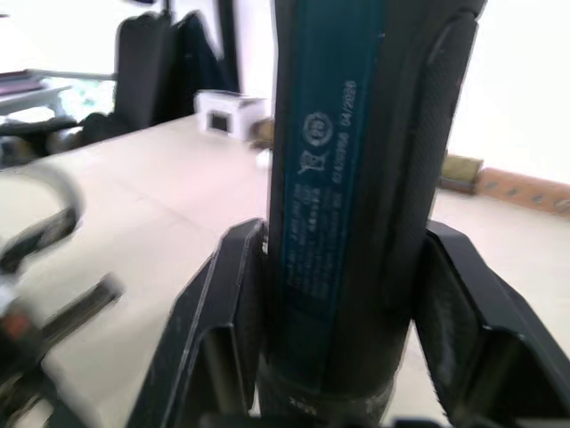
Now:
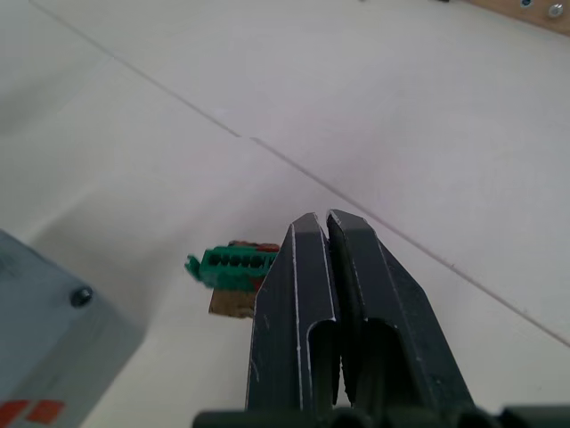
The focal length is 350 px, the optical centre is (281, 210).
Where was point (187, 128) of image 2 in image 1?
hidden
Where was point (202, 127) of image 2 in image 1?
hidden
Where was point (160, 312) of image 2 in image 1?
out of view
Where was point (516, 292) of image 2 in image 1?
out of view
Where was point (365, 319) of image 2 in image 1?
on the gripper
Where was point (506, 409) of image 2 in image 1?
on the gripper
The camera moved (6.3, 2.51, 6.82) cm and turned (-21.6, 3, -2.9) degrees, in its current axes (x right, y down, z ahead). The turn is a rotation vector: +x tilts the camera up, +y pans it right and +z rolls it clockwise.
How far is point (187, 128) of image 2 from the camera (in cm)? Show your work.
Match in image 1: hidden, so can't triangulate
Estimated depth ≈ 26.6 cm
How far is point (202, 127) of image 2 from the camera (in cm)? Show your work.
Match in image 1: hidden, so can't triangulate
Estimated depth ≈ 26.8 cm
